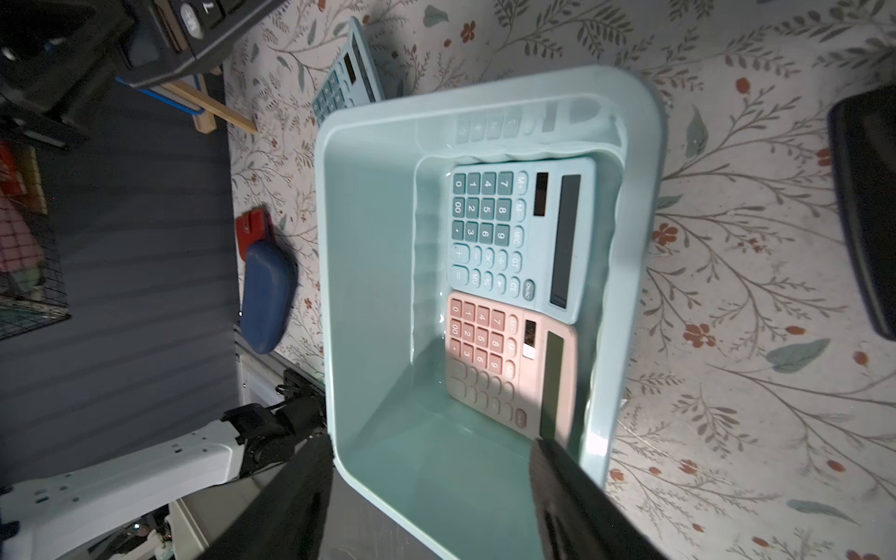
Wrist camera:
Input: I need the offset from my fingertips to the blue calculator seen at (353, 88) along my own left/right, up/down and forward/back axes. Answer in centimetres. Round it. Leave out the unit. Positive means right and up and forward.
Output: [-10, 11, 36]
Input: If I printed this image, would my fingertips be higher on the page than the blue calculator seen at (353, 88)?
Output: no
